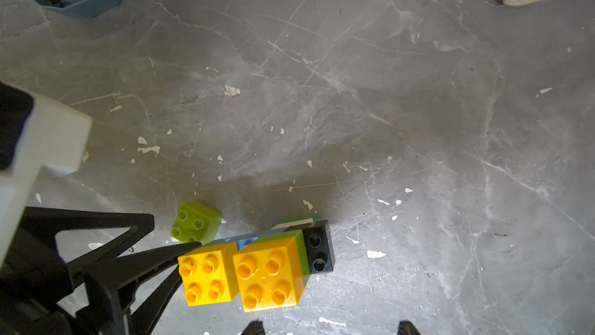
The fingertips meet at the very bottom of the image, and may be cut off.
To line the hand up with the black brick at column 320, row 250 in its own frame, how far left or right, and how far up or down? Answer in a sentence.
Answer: In the gripper frame, pointing the fingers straight at the black brick at column 320, row 250 calls for a shift of 0.6 cm left and 2.6 cm down.
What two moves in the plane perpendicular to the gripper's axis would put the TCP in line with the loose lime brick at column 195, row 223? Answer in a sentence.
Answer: In the end effector's frame, pointing the fingers straight at the loose lime brick at column 195, row 223 calls for a shift of 11.9 cm left and 3.1 cm down.
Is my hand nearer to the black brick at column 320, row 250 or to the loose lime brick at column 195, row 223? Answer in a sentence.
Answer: Checking the black brick at column 320, row 250 against the loose lime brick at column 195, row 223, the one nearer my gripper is the black brick.
